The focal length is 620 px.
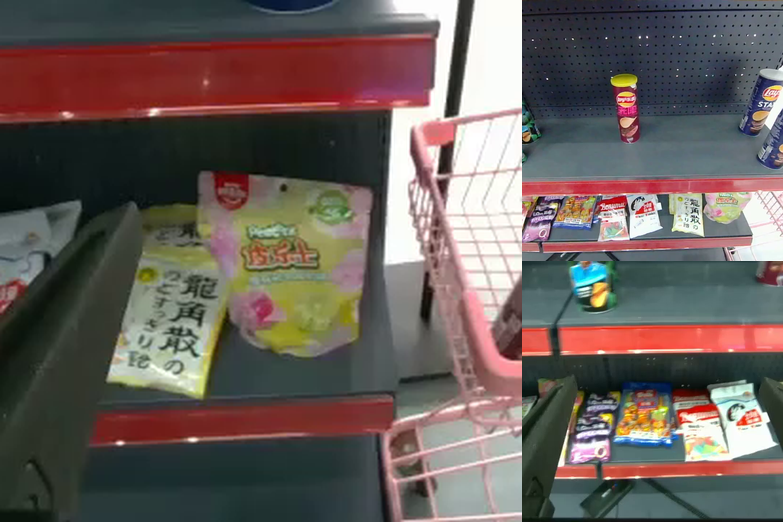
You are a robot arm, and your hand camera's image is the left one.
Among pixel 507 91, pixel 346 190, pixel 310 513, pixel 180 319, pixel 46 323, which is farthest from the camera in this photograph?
pixel 507 91

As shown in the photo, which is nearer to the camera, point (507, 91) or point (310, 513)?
point (310, 513)

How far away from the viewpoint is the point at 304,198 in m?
0.60

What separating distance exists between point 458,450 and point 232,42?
0.92 m

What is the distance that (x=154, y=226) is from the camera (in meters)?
0.81

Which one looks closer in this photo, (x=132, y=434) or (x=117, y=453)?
(x=132, y=434)

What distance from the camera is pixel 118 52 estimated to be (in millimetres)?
358

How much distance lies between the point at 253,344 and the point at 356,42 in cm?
42.4

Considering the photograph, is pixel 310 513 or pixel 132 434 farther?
pixel 310 513

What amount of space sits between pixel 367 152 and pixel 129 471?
2.109 ft

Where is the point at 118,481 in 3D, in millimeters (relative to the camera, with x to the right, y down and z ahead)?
(-224, 353, 1030)

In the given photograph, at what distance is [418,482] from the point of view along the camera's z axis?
101.2 cm

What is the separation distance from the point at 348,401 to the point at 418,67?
15.85 inches

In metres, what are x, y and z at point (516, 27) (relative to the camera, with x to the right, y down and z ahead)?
(0.921, -0.842, 2.130)

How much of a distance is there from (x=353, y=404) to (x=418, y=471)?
441 millimetres

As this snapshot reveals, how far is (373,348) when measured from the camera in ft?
2.26

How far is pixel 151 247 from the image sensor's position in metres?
0.78

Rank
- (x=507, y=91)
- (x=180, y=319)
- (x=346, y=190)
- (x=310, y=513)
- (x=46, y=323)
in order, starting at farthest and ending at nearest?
(x=507, y=91) → (x=310, y=513) → (x=180, y=319) → (x=346, y=190) → (x=46, y=323)

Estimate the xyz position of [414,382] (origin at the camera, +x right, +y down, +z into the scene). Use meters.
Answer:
(0.303, 0.240, 1.201)

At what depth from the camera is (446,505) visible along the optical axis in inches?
40.26

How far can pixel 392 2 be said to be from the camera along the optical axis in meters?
0.36

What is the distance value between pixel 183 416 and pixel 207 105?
40.7 cm

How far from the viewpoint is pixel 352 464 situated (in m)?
1.00
